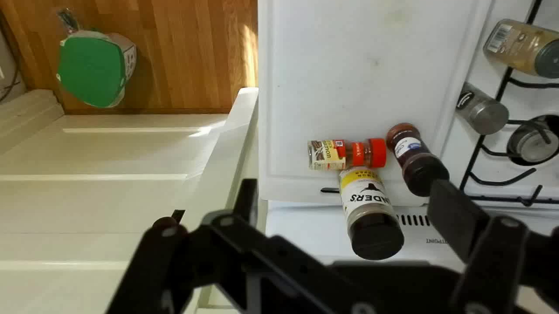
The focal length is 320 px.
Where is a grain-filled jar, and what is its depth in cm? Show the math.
Position in the image: (522, 44)
Edges: (519, 70), (531, 25)
Span in the image = sqrt((531 - 519)**2 + (70 - 25)**2) = 47 px
Actual span ~ 5.1 cm
Distance = focal length * actual span / span in the image = 320 * 5.1 / 47 = 34.7 cm
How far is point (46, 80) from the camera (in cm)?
150.0
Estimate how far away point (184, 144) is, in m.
1.311
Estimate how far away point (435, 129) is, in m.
0.487
